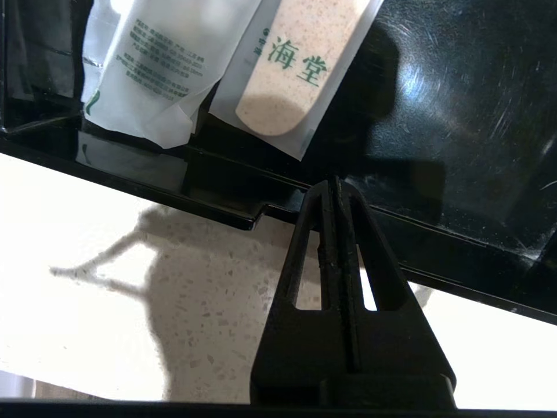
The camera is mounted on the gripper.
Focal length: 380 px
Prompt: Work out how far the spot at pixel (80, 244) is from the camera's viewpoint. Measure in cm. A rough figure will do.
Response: The spot at pixel (80, 244) sits about 18 cm away.

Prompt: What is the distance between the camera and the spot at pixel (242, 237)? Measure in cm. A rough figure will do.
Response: Looks like 17 cm.

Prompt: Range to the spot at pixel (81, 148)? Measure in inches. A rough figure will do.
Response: Approximately 5 in.

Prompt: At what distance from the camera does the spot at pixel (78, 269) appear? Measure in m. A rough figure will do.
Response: 0.19 m.

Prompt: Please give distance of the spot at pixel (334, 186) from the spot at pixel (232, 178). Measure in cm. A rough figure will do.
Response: Looks like 4 cm.

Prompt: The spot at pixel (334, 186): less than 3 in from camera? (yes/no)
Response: No

